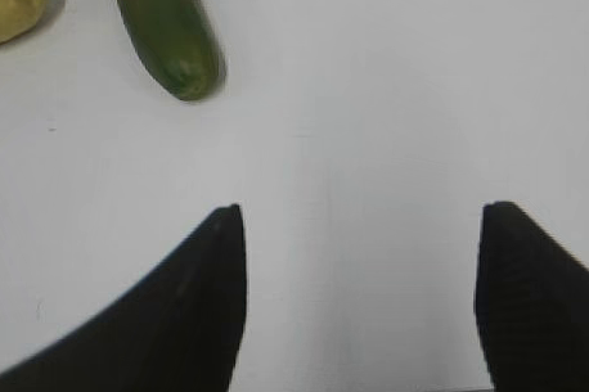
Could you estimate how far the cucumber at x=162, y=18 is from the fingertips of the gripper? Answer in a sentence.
The fingertips are 32.0 centimeters from the cucumber at x=162, y=18.
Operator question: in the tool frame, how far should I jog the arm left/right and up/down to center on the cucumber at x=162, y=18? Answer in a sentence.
In the gripper frame, pointing the fingers straight at the cucumber at x=162, y=18 calls for a shift of 12.1 centimeters left and 3.7 centimeters down.
